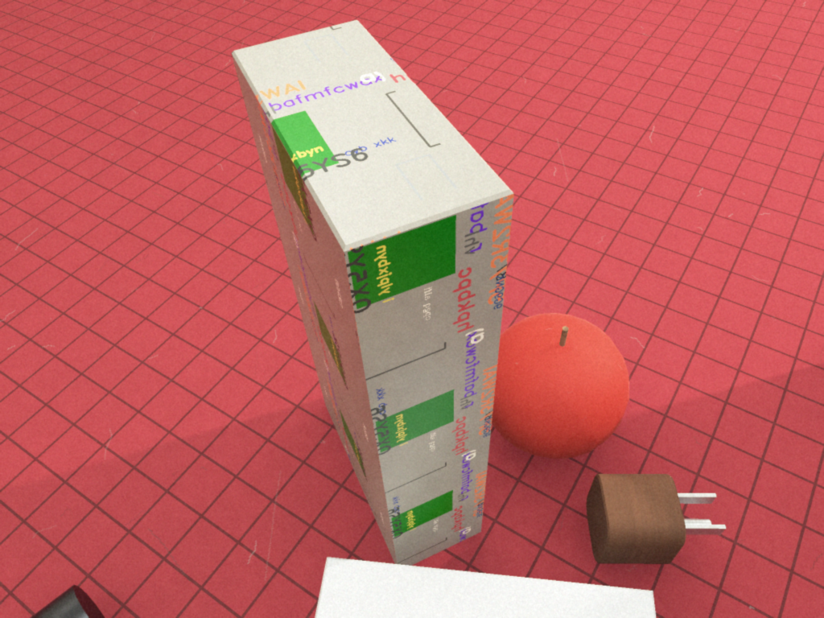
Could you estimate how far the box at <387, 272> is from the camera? 14 centimetres
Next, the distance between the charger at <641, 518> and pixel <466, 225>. 16 centimetres
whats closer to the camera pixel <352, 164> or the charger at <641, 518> pixel <352, 164>
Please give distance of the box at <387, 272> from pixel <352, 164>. 3 centimetres
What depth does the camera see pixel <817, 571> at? 26 centimetres
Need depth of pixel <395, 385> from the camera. 17 centimetres
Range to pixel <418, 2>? 60 centimetres
